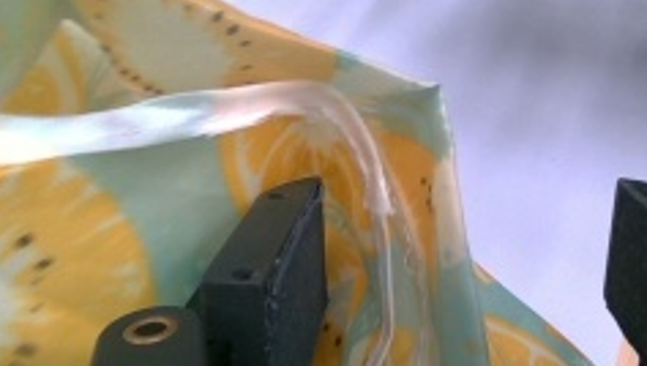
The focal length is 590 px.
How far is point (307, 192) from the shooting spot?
10.1 cm

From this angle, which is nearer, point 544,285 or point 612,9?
point 544,285

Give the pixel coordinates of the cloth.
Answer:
(36, 228)

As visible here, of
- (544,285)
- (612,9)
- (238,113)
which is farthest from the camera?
(612,9)

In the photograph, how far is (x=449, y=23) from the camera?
0.895 ft

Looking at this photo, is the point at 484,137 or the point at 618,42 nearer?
the point at 484,137

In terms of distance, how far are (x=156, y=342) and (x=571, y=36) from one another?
271 millimetres

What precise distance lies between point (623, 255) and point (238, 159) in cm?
7.9

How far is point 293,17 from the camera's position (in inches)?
10.21

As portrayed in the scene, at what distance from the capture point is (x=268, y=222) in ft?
0.302

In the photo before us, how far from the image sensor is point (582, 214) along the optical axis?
23.7cm

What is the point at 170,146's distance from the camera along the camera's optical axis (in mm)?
130

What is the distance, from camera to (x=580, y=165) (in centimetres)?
24.8

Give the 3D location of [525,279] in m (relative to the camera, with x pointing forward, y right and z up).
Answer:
(0.219, 0.078, -0.037)

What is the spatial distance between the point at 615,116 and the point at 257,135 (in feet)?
0.671

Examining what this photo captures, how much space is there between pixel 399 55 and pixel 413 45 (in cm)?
1.0

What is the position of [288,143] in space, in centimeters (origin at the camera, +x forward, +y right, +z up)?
(12.8, -0.7, 0.8)

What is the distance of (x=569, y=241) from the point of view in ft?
0.753
